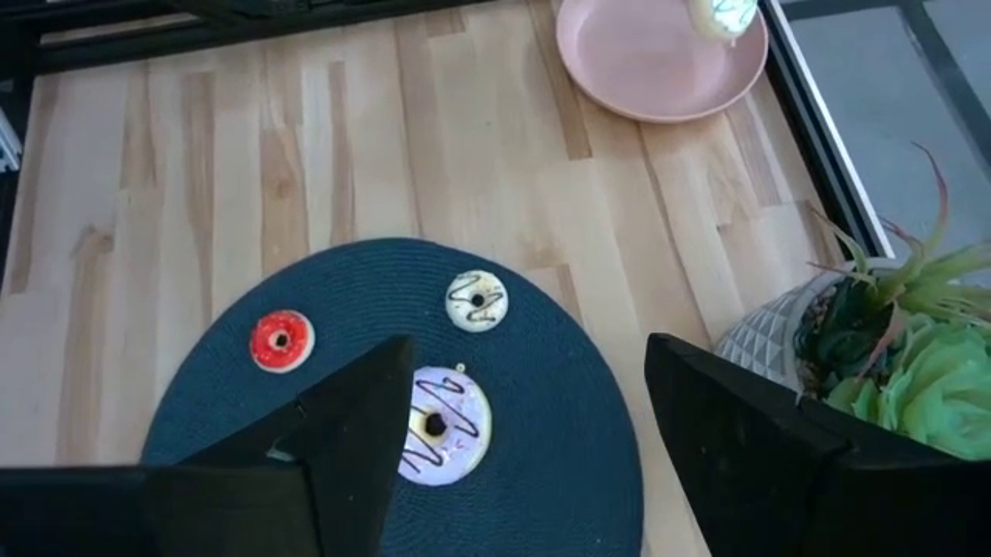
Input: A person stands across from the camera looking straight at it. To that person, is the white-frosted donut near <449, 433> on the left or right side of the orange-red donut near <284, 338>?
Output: left
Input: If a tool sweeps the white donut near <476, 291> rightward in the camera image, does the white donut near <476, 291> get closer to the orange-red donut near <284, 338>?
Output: no
